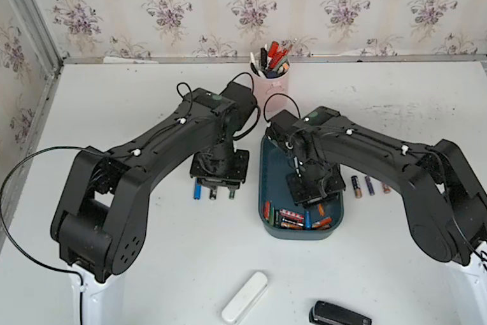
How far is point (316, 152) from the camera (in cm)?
72.5
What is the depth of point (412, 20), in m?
1.19
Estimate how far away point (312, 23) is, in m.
1.19
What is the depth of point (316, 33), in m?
1.22
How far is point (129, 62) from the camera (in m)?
1.25
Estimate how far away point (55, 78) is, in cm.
123.8
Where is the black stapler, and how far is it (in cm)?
(323, 313), 79.1 cm
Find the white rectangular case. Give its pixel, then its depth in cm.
(234, 310), 79.6 cm
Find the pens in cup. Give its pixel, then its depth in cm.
(272, 62), 108.6 cm
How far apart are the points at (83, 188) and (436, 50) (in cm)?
104.2
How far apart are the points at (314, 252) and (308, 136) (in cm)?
31.6
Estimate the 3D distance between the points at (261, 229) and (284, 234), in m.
0.04
